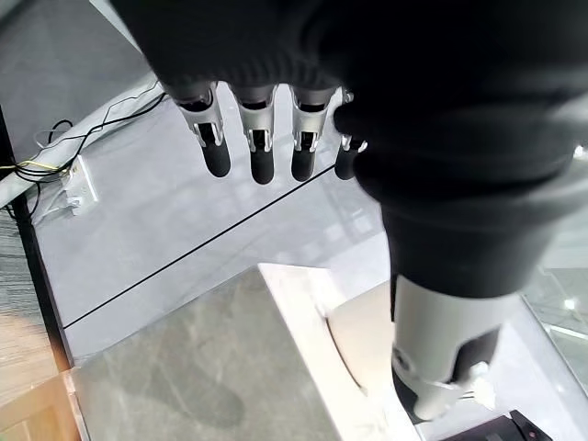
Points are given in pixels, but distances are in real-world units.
Now find how far the point at (319, 260) is from the point at (62, 186). Roughly is fine.
=> 739 mm.
The point at (464, 272) from the point at (193, 163), distance? Roughly is fine.
=> 760 mm.
Which one is more in the foreground, the point at (62, 186) or the point at (319, 260)?
=> The point at (319, 260).
Kindly provide the distance between the point at (16, 239) and the point at (40, 203). Roughly is fine.
=> 113 mm.
which of the point at (266, 424) and the point at (16, 239) does the camera see from farther away
=> The point at (16, 239).
Which is further into the scene, the point at (193, 163) or the point at (464, 272)?
=> The point at (193, 163).
does the point at (40, 203) sit further than 540 mm away from the lens
Return a boolean.
=> True
